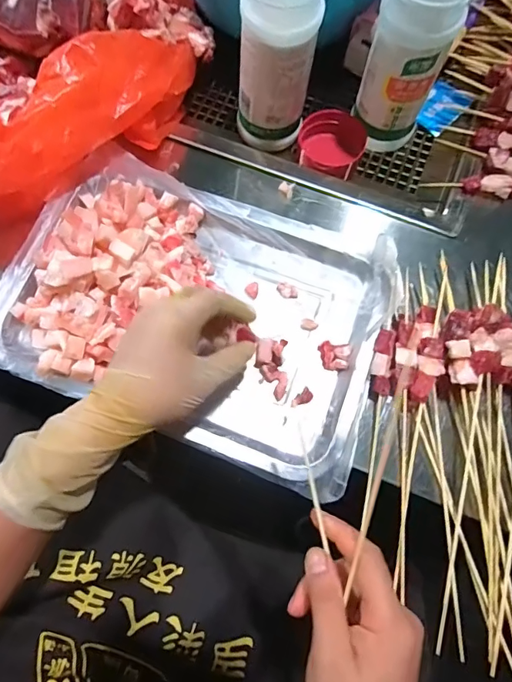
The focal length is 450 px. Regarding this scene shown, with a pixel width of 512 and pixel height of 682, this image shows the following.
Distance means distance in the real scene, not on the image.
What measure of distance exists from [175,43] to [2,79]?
179 mm

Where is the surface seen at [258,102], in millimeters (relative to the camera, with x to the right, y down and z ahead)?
(2, -214, 405)

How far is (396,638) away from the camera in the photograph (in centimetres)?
23.9

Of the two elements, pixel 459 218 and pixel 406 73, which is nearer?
pixel 406 73

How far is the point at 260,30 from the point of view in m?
0.344

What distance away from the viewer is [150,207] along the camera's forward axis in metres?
0.392

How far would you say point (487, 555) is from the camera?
1.111ft

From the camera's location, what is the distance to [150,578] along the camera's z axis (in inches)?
17.24

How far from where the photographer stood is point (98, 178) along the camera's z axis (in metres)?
0.412

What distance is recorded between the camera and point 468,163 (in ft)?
1.440

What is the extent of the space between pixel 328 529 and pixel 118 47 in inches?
15.95

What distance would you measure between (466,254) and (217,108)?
294mm

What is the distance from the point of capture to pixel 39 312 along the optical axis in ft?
1.155

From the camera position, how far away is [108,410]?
0.894 ft

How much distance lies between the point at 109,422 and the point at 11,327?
0.164 meters

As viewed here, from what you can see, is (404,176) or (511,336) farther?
(404,176)

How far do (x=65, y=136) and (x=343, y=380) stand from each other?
301 mm

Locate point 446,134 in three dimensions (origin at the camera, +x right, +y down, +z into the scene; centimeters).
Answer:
(19.4, -21.2, 47.0)

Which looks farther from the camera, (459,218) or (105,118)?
(459,218)

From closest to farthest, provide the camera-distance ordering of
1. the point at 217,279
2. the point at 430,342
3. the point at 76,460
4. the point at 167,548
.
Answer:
1. the point at 76,460
2. the point at 430,342
3. the point at 217,279
4. the point at 167,548

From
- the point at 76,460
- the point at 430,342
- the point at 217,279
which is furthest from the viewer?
the point at 217,279

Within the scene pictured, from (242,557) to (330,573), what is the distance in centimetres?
20.7

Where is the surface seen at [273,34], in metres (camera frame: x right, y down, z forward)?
(0.013, -0.234, 0.344)
